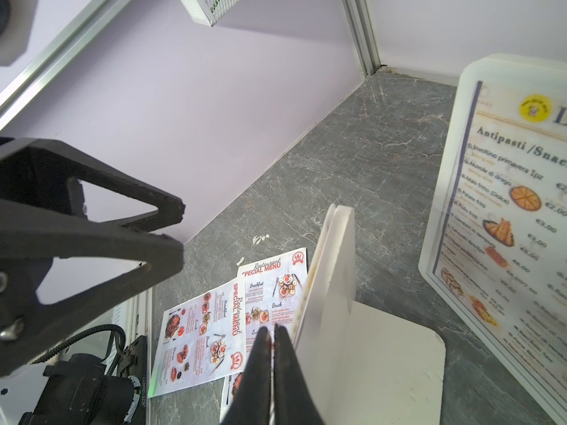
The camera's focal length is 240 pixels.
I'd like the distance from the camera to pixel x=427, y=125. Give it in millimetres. Around 400 millimetres.
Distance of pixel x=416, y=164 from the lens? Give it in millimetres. Around 373 millimetres.
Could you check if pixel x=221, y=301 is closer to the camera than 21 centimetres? No.
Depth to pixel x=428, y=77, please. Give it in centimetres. Around 45.9 centimetres.
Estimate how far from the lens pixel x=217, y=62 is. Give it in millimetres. Around 454 millimetres.
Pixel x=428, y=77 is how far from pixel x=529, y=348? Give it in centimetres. Around 43.5 centimetres.
